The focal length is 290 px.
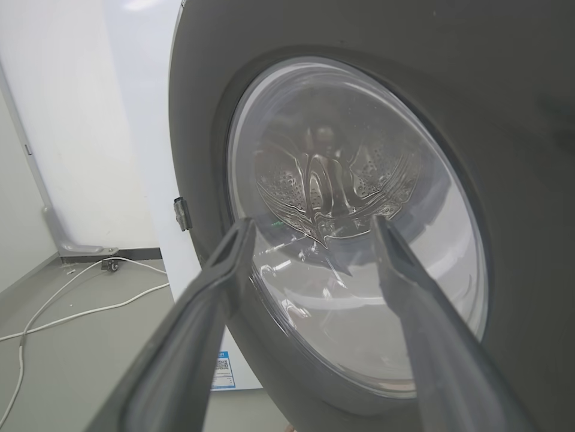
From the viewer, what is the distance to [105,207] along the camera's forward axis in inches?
45.88

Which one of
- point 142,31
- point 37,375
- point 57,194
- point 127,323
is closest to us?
point 142,31

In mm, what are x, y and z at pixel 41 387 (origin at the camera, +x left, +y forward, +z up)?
(592, 751, -413)

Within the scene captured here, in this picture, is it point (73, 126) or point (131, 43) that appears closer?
point (131, 43)

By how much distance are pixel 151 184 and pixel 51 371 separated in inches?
26.97

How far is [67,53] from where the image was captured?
0.932m

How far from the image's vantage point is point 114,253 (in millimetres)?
1224

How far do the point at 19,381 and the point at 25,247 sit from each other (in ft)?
1.607

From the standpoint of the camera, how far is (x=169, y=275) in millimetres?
523

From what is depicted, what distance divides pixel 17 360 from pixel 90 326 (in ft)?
0.589

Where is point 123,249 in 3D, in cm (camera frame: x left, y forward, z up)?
(65.2, 124.3, -13.2)

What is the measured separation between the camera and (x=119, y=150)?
1.065 metres

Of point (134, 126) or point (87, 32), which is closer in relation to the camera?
point (134, 126)

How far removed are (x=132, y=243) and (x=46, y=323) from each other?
0.370 meters

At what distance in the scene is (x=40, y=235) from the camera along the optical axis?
114.1 cm

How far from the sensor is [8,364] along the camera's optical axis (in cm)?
82.1

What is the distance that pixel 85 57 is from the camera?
93.7cm

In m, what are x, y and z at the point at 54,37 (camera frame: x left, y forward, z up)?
(0.705, 0.913, 0.539)

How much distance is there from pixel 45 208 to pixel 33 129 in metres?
0.286

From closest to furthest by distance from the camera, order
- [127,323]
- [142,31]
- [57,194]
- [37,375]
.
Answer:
[142,31] → [37,375] → [127,323] → [57,194]

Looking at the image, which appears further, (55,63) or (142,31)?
(55,63)

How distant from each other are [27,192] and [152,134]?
976 millimetres

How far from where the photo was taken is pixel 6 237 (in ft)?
3.304
